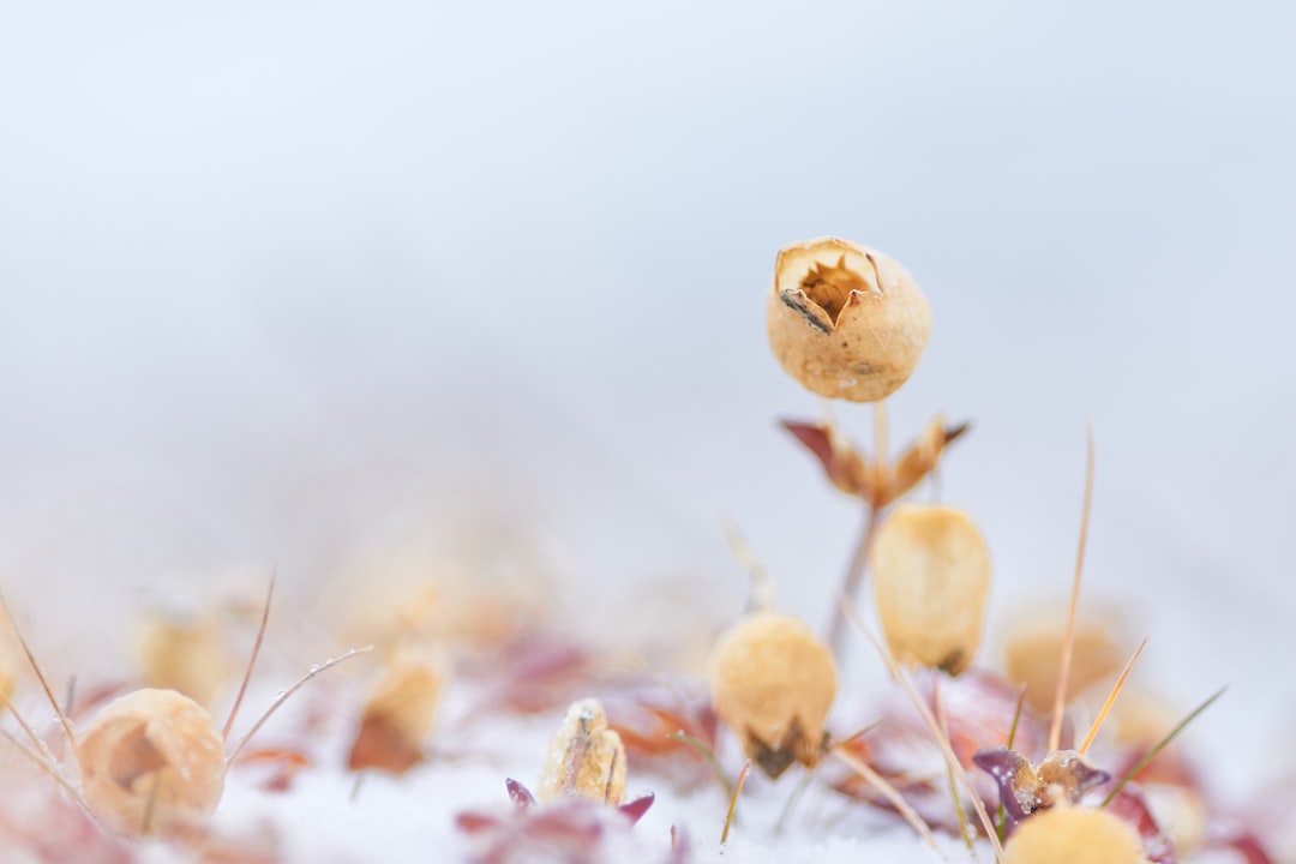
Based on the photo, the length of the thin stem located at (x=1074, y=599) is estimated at 2 cm.
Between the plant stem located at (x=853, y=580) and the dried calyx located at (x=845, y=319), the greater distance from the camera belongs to the plant stem.
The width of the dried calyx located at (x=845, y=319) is 1 cm.
